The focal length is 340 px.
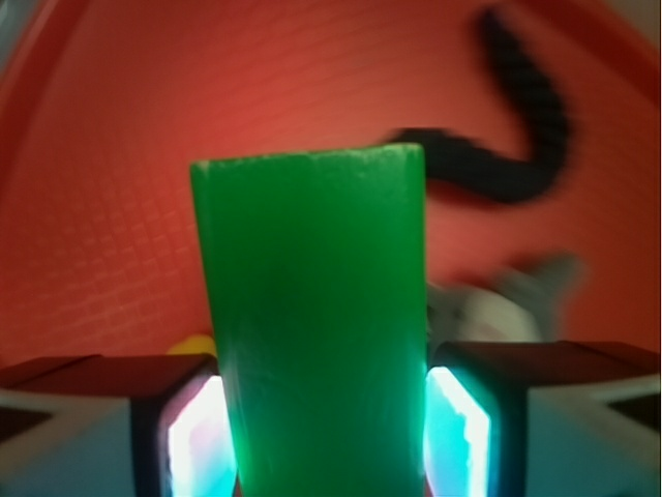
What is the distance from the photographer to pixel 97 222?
156 millimetres

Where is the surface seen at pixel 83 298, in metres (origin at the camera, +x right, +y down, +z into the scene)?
(-0.112, 0.022, 0.160)

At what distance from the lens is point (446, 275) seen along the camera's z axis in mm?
156

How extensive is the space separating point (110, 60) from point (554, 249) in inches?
8.92

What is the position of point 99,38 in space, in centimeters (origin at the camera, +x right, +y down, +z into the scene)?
(-10.1, -10.0, 14.8)

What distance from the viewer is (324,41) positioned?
14.9cm

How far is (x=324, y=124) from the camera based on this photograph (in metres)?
0.15

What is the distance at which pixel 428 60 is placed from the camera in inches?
5.89

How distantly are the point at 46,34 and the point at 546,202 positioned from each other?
248 millimetres

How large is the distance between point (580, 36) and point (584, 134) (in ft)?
0.15

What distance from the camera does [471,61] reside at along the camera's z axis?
0.15m

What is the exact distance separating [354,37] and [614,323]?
188 millimetres

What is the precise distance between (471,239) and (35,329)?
8.56 inches

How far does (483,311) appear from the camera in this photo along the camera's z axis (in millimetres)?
117

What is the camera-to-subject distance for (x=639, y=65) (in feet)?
0.46

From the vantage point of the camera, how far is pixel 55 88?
5.93 inches

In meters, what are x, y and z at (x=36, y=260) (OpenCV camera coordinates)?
(-0.136, 0.003, 0.158)

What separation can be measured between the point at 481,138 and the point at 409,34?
0.187ft
